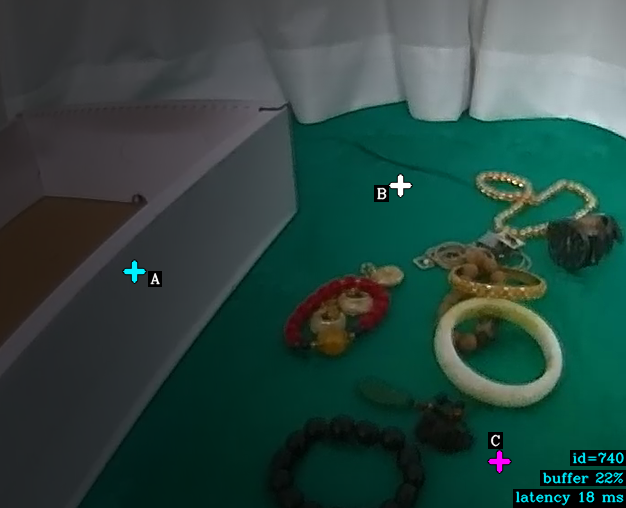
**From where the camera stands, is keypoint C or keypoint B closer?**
keypoint C

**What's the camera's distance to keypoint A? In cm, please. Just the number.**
29

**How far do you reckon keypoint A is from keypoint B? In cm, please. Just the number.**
29

